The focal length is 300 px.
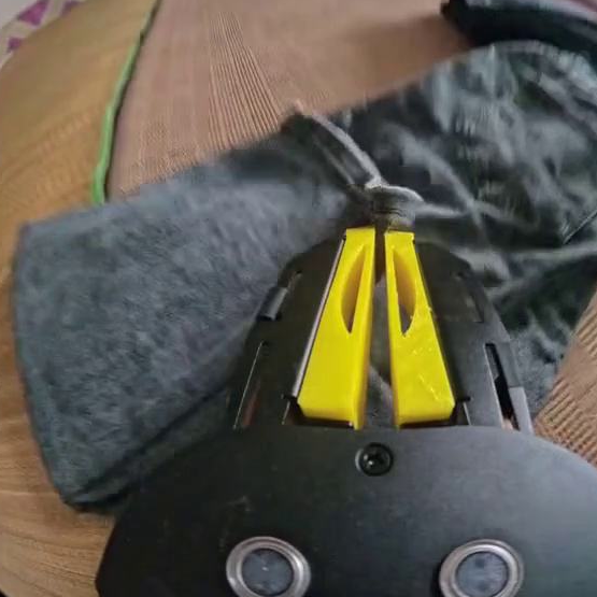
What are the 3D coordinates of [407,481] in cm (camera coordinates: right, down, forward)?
(1.7, 3.5, 5.0)

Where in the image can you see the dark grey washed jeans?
(509, 154)

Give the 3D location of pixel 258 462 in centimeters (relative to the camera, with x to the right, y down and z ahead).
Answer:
(-1.0, 3.3, 6.0)

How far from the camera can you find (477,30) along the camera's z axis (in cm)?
38.4

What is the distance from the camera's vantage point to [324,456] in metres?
0.058

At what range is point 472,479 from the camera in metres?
0.046

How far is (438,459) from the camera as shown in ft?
0.166

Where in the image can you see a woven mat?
(241, 46)

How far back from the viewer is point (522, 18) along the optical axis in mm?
327

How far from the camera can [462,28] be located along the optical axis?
0.401 metres

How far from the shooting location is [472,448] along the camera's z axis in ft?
0.163

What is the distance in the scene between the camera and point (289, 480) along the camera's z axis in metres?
0.056
